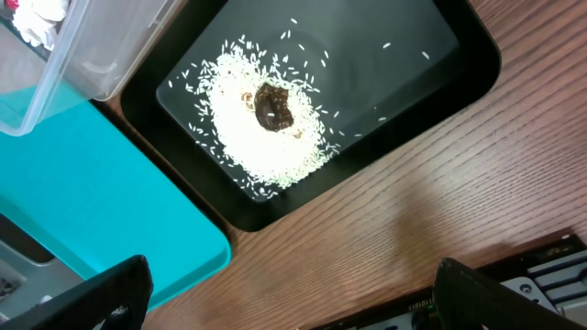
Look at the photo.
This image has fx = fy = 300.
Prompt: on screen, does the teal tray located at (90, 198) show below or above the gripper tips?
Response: Above.

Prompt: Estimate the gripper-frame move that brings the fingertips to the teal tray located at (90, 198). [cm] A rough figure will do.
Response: Left by 28 cm; down by 14 cm; forward by 28 cm.

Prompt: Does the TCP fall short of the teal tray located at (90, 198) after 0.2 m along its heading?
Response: Yes.

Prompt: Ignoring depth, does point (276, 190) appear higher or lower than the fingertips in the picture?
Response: Higher.

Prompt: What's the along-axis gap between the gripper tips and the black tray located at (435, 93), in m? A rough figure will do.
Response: Approx. 0.17 m.

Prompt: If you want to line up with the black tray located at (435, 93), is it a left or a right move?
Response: Right.

